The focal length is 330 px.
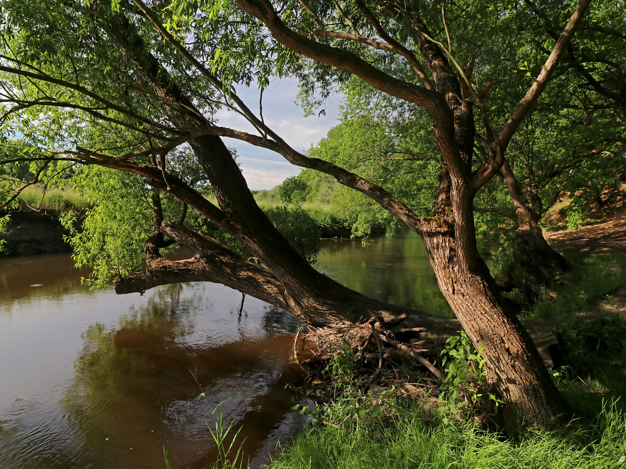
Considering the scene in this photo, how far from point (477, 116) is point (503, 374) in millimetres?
6852

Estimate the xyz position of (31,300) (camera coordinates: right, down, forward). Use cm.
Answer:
(-715, 168, 883)

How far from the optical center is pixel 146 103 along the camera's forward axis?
4.93 m

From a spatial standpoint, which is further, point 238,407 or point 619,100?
point 619,100

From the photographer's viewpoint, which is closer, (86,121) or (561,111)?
(86,121)

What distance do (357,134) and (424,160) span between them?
9.80 feet

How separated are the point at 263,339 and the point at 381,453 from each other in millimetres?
4267

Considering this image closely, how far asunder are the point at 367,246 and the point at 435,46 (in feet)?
55.1

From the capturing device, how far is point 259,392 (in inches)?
181

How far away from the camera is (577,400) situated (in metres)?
3.06

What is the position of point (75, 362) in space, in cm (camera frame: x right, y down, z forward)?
(-388, 210, 565)

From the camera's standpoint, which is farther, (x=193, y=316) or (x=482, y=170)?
(x=193, y=316)

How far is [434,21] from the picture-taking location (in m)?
4.86

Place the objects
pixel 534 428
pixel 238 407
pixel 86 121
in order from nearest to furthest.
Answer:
pixel 534 428, pixel 238 407, pixel 86 121

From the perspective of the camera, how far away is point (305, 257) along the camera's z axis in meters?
8.96

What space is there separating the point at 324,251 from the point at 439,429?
620 inches

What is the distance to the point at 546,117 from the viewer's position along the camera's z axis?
7879 millimetres

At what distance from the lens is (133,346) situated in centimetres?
629

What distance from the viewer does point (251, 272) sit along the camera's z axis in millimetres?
5776

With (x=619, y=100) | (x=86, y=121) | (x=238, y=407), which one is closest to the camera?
(x=238, y=407)

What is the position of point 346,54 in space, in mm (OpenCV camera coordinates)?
(274, -1464, 2712)

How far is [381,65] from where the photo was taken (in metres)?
7.82

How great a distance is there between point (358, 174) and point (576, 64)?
6.32m
